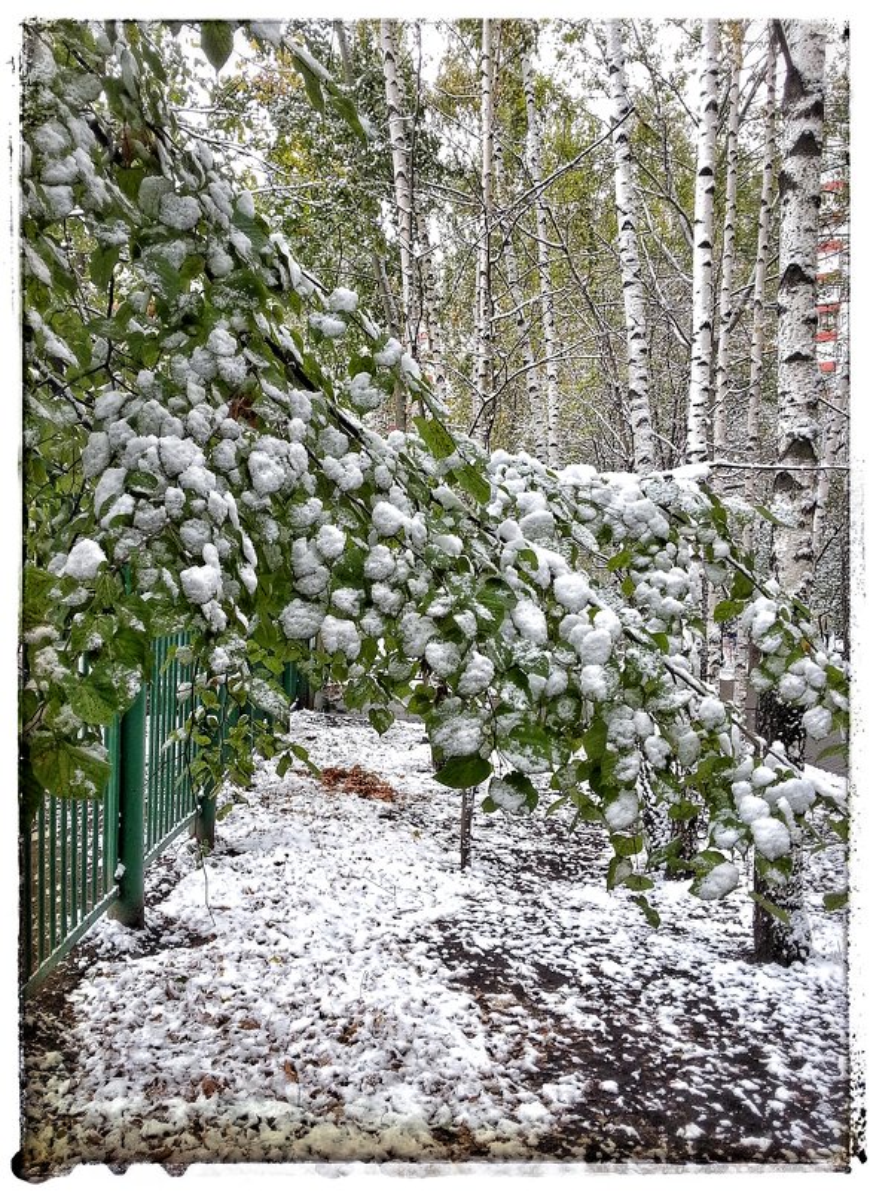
distance camera to the white birch trunk near (797, 423): 4.2m
estimated depth of the leafy tree near (342, 512): 2.2m
